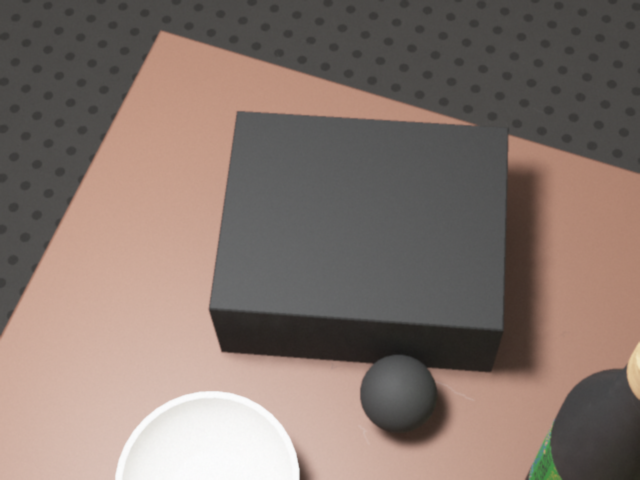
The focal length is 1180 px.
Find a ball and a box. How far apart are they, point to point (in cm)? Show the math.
Ball: pixel (398, 394), depth: about 62.9 cm
Box: pixel (363, 241), depth: about 64.1 cm
Difference in the image plane: about 8.4 cm
Depth difference = 64.1 - 62.9 = 1.2 cm
Total distance = sqrt(difference in the image plane^2 + depth difference^2) = sqrt(8.4^2 + 1.2^2) = 8.5 cm
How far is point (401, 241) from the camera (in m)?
0.640
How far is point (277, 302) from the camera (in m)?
0.627
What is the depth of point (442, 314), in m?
0.621
